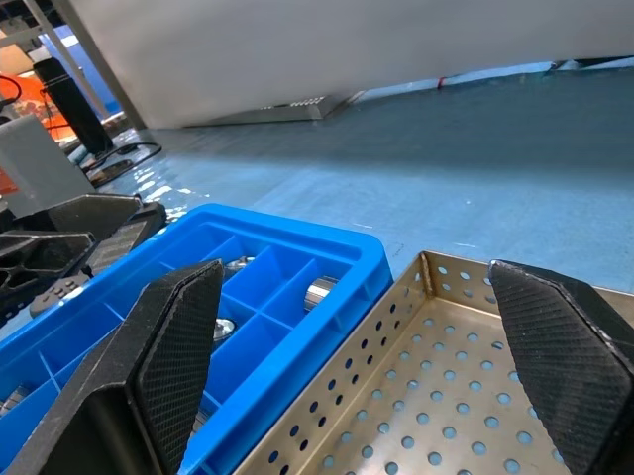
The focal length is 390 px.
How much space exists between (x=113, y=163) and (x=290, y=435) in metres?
0.945

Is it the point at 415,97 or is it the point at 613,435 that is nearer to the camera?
the point at 613,435

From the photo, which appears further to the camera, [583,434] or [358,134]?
[358,134]

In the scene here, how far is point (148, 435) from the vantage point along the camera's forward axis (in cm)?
6.2

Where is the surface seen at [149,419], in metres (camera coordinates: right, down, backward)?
(-0.026, 0.029, -0.062)

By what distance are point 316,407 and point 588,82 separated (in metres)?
0.468

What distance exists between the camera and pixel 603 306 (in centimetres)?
7.1

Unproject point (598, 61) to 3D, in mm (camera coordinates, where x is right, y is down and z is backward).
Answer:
(329, -207, -452)

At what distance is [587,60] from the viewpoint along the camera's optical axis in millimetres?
454

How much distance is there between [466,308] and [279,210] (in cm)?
25.2

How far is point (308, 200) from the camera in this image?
438 mm

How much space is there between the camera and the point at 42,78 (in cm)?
96.8

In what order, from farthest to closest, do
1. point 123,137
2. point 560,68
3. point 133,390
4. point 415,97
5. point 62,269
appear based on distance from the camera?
point 123,137 → point 415,97 → point 560,68 → point 62,269 → point 133,390

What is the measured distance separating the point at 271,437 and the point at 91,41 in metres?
1.268

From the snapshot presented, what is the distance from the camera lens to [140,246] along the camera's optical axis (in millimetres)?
336

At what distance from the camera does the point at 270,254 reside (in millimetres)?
300

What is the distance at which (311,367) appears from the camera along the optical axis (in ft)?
0.619

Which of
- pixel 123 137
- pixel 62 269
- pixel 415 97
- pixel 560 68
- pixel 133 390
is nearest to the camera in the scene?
pixel 133 390

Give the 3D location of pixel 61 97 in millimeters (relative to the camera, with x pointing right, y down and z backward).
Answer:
(-649, -365, -988)

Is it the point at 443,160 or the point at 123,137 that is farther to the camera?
the point at 123,137

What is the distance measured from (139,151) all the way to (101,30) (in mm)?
346

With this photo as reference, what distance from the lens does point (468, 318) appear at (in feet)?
0.767

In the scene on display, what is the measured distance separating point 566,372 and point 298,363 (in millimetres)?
128
